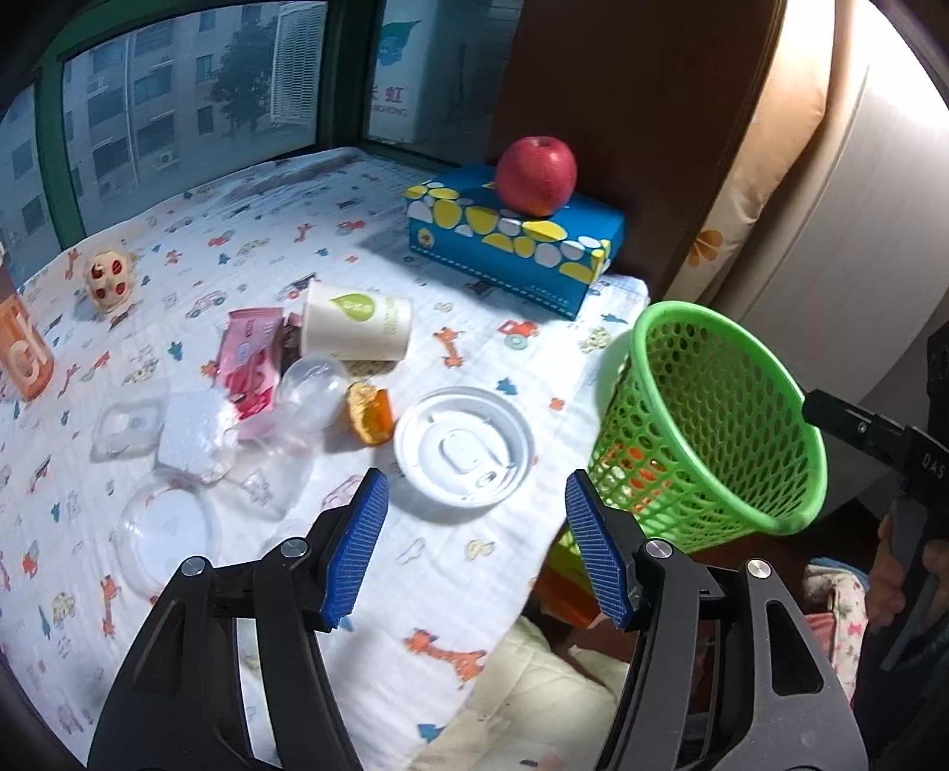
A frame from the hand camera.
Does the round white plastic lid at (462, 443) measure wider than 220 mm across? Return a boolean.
False

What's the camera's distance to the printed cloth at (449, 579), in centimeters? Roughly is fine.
About 20 cm

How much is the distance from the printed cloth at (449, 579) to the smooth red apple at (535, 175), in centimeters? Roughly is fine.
About 34 cm

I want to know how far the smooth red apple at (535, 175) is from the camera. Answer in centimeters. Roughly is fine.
About 30 cm

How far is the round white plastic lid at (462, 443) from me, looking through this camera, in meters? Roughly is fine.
About 0.26 m

